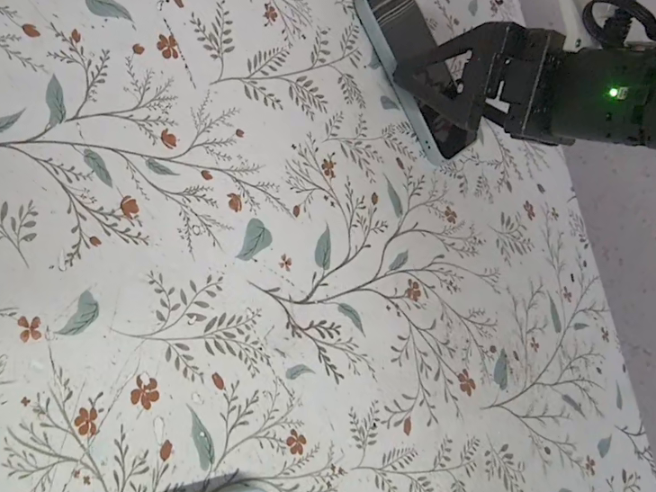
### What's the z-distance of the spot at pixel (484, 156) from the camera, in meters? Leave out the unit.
0.603

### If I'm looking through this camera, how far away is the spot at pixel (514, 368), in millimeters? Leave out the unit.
545

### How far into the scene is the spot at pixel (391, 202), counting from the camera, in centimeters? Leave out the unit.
48.7

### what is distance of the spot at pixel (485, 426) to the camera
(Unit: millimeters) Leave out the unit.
493

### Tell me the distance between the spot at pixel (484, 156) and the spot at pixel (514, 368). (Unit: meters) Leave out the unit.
0.175

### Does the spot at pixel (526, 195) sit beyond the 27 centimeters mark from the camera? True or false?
true

